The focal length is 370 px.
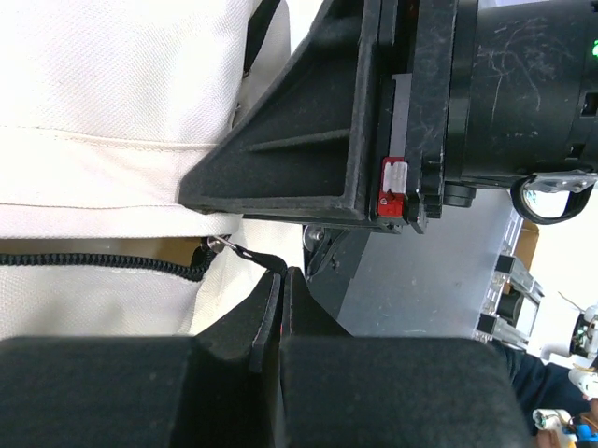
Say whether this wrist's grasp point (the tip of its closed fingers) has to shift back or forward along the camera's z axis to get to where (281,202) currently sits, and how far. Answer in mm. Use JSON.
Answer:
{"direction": "back", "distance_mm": 23}

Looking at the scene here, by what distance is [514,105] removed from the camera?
105 millimetres

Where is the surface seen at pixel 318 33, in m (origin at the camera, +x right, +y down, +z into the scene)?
(0.005, -0.066, 0.124)

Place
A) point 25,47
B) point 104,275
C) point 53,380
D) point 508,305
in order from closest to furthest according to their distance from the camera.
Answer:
point 53,380
point 25,47
point 104,275
point 508,305

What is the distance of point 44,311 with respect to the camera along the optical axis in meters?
0.136

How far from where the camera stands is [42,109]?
128 millimetres

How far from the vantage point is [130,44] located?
0.451 feet

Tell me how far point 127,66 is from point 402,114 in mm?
104

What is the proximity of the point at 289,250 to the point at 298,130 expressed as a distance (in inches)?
5.70

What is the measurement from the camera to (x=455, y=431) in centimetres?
2.8

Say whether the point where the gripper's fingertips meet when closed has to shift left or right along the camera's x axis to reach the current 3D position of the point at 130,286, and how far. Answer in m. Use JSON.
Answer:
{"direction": "left", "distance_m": 0.069}

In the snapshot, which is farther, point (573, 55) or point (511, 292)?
point (511, 292)

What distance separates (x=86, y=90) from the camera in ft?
0.436

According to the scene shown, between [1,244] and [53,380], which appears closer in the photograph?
[53,380]

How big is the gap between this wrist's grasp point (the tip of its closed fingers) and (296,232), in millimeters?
122

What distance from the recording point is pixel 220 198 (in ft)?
0.478

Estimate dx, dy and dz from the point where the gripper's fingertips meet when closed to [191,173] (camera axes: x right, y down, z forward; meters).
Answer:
(-0.040, -0.042, 0.005)

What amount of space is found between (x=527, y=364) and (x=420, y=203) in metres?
0.996

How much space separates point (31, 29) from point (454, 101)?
14.1 centimetres

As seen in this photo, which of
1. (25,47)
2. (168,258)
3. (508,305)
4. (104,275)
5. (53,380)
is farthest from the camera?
(508,305)

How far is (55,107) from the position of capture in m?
0.130

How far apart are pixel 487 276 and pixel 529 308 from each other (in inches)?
11.93

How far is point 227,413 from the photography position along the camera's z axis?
0.171ft

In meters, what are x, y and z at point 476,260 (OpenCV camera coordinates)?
(0.280, 0.052, 0.584)

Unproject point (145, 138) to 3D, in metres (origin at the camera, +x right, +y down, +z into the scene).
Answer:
(-0.064, -0.036, 0.148)

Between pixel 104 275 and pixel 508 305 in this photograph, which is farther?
pixel 508 305

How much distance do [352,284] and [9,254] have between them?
287 mm
